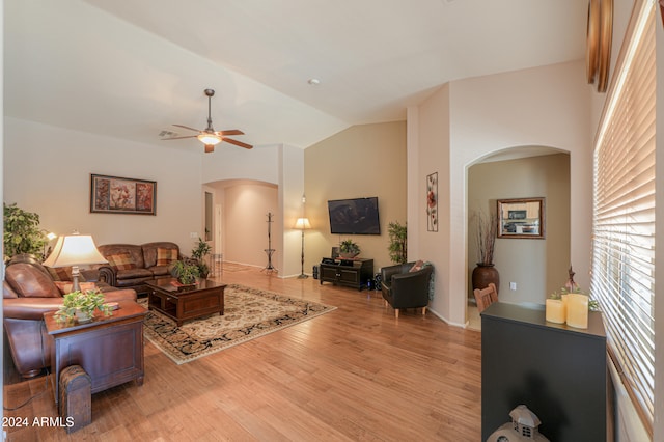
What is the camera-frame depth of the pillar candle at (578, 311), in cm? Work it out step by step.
Edges: (577, 293), (577, 328)
Actual span across the view: about 16.4 cm
Apparent span = 328 - 293 = 35 px
Focal length: about 310 px
Depth = focal length * actual span / apparent span = 310 * 16.4 / 35 = 145.3 cm
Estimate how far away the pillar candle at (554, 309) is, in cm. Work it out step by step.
Edges: (555, 298), (555, 323)
Actual span across the view: about 12.3 cm
Apparent span = 323 - 298 = 25 px
Depth = focal length * actual span / apparent span = 310 * 12.3 / 25 = 152.5 cm
